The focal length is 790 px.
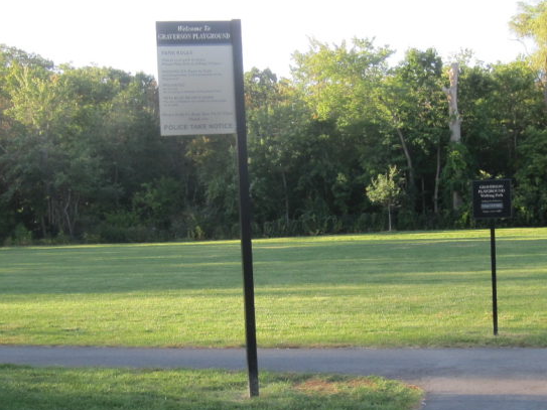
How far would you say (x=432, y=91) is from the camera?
63.3 meters

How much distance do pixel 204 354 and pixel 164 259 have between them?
80.1 feet

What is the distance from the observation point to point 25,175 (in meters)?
64.0

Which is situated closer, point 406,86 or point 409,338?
point 409,338

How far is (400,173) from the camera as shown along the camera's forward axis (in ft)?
203

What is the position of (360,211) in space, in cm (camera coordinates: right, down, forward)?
(702, 51, 6422)

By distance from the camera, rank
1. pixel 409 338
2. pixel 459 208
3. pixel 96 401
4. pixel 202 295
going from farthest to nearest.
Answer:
pixel 459 208, pixel 202 295, pixel 409 338, pixel 96 401

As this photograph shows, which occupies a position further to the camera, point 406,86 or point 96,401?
point 406,86

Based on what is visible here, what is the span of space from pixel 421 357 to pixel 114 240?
55304mm

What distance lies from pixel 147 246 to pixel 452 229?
71.4 feet

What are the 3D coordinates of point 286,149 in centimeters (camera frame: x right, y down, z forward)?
(106, -442, 6405)

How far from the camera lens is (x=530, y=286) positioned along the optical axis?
17.2m

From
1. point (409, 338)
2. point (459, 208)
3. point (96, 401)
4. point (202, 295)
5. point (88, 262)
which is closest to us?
point (96, 401)

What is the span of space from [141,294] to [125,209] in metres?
50.1

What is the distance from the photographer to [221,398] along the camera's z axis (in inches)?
315

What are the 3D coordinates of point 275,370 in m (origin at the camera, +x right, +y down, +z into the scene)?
(0.02, 1.98, 9.46)

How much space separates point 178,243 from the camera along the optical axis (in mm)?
55984

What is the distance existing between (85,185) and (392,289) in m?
49.9

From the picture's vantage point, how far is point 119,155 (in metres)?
70.0

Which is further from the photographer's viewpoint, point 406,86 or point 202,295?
point 406,86

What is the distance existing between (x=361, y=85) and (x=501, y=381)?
58606mm

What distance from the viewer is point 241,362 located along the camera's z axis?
1023cm

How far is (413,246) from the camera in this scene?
3667 centimetres
